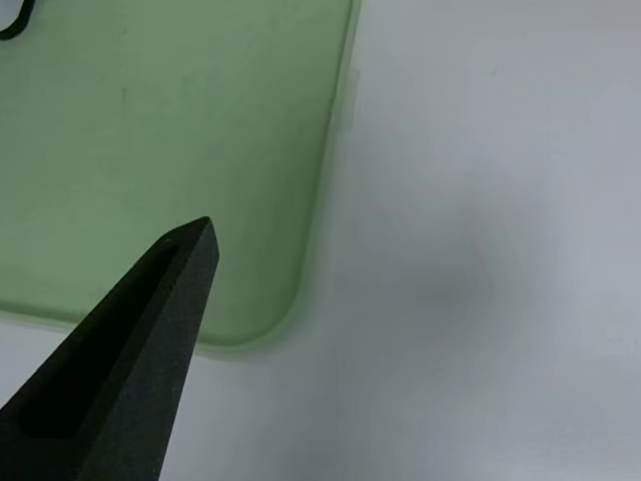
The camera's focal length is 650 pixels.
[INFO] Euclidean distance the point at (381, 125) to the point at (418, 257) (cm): 6
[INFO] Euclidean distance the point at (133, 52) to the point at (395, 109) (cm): 13
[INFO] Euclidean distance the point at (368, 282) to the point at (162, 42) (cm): 16
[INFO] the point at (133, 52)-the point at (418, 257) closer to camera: point at (418, 257)
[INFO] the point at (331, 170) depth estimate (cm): 30
